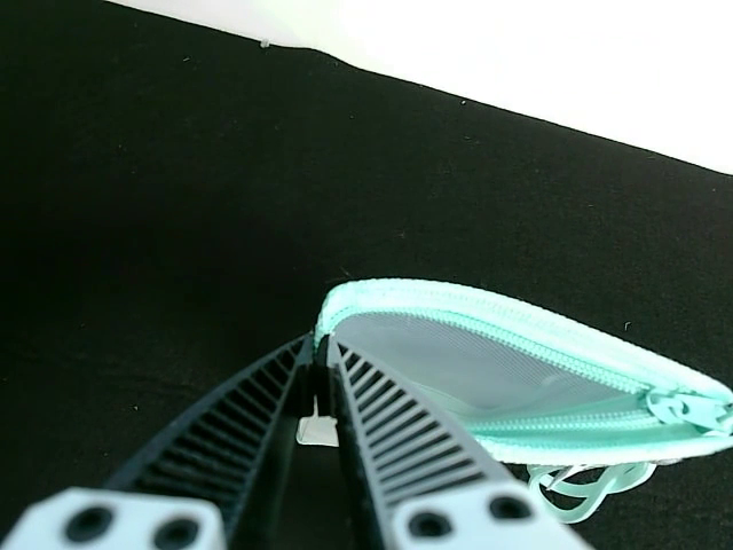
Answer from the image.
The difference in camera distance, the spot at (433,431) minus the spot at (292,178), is -22.6 centimeters.
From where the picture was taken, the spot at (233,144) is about 31.7 centimeters away.
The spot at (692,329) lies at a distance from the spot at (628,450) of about 22.6 centimeters.
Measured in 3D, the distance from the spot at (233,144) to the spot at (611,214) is 24.8 centimeters.
